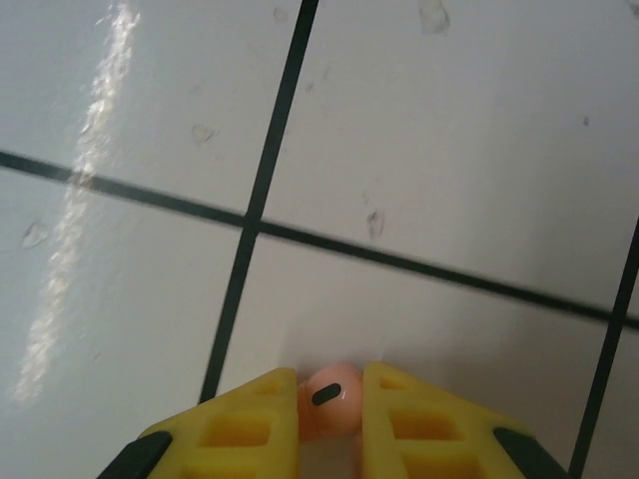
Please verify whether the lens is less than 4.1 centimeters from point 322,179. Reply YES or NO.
NO

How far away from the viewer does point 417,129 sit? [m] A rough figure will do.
0.10 meters

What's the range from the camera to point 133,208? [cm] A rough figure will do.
10 centimeters

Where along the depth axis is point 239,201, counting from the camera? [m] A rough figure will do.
0.10 meters

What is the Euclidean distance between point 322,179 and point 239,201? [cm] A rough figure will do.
2 centimeters

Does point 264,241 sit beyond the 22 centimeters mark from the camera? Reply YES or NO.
NO

